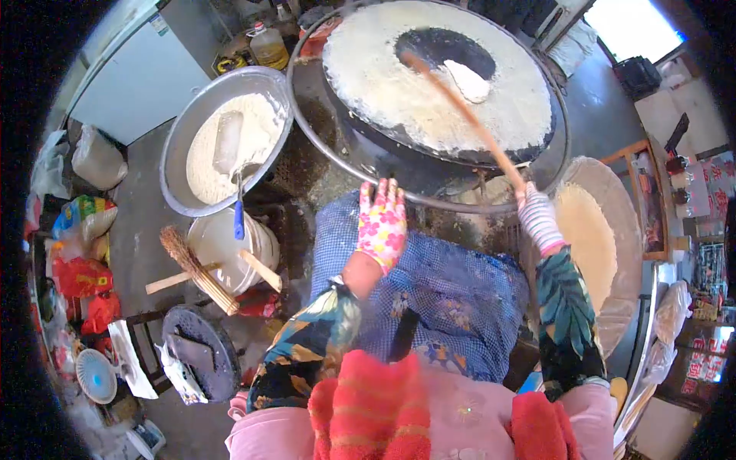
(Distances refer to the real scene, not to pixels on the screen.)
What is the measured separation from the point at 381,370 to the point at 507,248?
0.89 m

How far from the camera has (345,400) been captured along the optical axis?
0.543ft

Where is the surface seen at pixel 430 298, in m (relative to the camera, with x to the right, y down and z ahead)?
(0.098, 0.115, 0.492)

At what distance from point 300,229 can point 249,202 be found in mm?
237

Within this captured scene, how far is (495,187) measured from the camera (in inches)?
38.06

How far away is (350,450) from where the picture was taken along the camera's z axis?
4.93 inches

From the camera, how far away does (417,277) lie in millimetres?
503

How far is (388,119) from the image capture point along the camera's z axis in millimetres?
406

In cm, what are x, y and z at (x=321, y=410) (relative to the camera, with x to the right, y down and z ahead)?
(-5.6, 14.6, 16.6)

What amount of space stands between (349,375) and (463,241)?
0.84 metres

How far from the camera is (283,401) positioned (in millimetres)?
198

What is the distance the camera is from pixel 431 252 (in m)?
0.56

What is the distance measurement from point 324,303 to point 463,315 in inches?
12.05

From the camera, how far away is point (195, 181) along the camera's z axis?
60.7 centimetres

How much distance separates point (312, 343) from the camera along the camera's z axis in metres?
0.30

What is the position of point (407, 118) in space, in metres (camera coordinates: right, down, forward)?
(0.046, -0.245, 0.408)

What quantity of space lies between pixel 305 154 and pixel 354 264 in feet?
2.35
